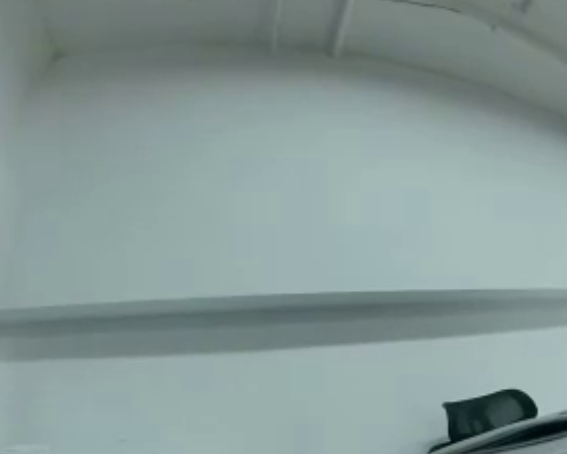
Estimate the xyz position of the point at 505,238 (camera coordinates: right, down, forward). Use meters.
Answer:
(1.081, 0.004, 1.372)

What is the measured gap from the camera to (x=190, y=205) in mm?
1193

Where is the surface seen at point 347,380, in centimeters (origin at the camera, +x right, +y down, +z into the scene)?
(23.5, 54.9, 103.3)

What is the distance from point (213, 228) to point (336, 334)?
60.7cm

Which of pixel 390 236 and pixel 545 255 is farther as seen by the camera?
pixel 545 255

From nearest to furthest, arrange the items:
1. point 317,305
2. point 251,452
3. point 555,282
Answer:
1. point 251,452
2. point 317,305
3. point 555,282

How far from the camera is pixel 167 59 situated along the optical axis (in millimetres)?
1776

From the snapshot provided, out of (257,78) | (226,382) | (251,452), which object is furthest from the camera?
(257,78)

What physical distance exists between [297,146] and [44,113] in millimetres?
1297

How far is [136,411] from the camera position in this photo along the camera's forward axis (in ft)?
2.886

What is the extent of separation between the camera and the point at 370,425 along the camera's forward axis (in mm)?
942

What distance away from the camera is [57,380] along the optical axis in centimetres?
89.7

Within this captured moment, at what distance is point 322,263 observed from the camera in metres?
1.119

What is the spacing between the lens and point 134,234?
1092mm

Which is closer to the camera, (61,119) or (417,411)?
(417,411)

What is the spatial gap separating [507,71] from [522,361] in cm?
220.7

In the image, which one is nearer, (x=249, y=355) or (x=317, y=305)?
(x=249, y=355)

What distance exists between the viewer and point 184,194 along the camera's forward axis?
121.8 cm

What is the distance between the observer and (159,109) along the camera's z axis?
150.1 centimetres

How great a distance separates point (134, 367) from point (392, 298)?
1.008 m

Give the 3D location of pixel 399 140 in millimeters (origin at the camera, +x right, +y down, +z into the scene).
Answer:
(587, -463, 1615)

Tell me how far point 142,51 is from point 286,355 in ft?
6.324

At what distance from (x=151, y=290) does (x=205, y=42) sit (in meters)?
1.665
